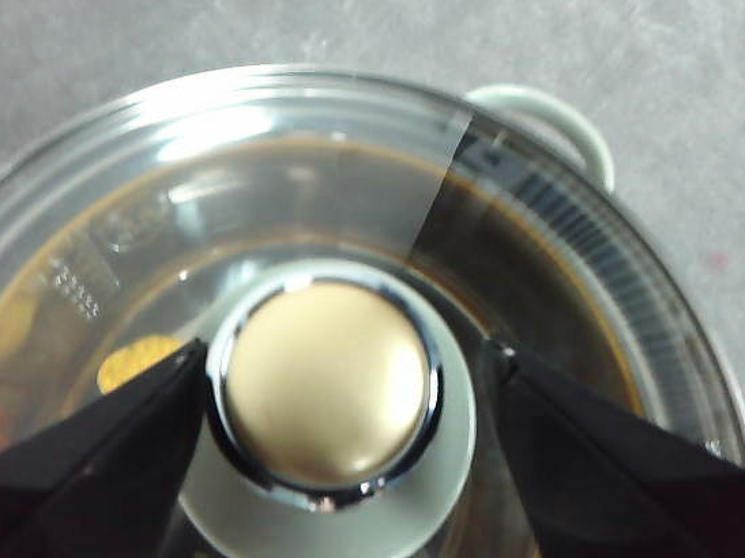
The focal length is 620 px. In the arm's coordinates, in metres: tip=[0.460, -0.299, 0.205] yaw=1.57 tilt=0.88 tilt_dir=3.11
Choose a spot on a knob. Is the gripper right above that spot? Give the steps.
Knob: pixel (326, 381)
Spot straight below the gripper: (346, 357)
Offset right in the image ≈ -0.004 m
Offset up in the image ≈ -0.009 m
Image right, in the arm's axes = (cos(yaw), sin(yaw)) = (cos(1.57), sin(1.57)) = (0.001, 1.000)
Image up, in the arm's axes = (-sin(yaw), cos(yaw)) = (-1.000, 0.001)
Move = offset right × image right + offset up × image up = -0.004 × (0.001, 1.000) + (-0.009) × (-1.000, 0.001) = (0.009, -0.004) m
Goal = tip + move = (0.460, -0.299) + (0.009, -0.004) = (0.469, -0.303) m
Distance to move = √(0.009² + (-0.004)²) = 0.010 m
Lined up (within 0.02 m)? 0.010 < 0.02, so yes
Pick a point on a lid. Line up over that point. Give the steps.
Lid: pixel (311, 165)
Spot straight below the gripper: (346, 357)
Offset right in the image ≈ -0.010 m
Offset up in the image ≈ 0.092 m
Image right, in the arm's axes = (cos(yaw), sin(yaw)) = (cos(1.57), sin(1.57)) = (0.001, 1.000)
Image up, in the arm's axes = (-sin(yaw), cos(yaw)) = (-1.000, 0.001)
Move = offset right × image right + offset up × image up = -0.010 × (0.001, 1.000) + 0.092 × (-1.000, 0.001) = (-0.092, -0.010) m
Goal = tip + move = (0.460, -0.299) + (-0.092, -0.010) = (0.368, -0.309) m
Distance to move = √((-0.092)² + (-0.010)²) = 0.093 m
Lined up already (within 0.02 m)? 0.093 ≥ 0.02, so no
